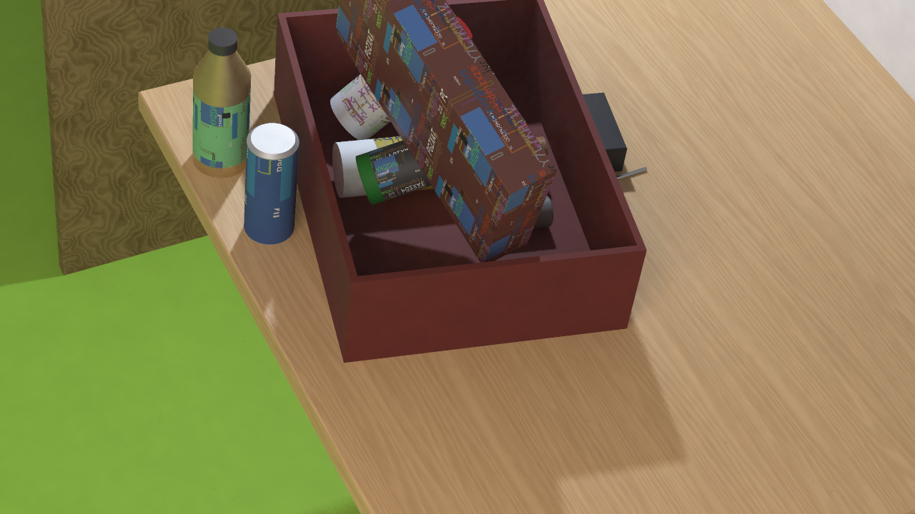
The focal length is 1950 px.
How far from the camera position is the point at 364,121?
2128 mm

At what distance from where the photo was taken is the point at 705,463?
1.91 m

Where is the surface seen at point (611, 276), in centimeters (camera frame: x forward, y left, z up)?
(195.3, -15.4, -2.0)

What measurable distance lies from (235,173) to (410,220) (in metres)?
0.20

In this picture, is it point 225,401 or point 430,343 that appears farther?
point 225,401

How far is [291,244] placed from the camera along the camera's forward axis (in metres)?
2.06

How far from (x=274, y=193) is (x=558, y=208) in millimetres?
329

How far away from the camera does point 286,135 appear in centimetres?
197.4

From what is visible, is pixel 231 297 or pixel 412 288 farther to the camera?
pixel 231 297

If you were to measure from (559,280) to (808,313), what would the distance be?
0.30m

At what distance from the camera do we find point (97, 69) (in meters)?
2.57

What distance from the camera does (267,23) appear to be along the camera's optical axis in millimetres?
2652

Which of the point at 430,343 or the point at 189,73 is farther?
the point at 189,73

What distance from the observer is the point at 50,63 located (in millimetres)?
2524

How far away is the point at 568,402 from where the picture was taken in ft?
6.39

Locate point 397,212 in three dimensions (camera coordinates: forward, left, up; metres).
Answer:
(2.100, 0.065, 0.048)

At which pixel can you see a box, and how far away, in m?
[451,117], 1.835 m

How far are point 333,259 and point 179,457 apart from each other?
30.27 inches
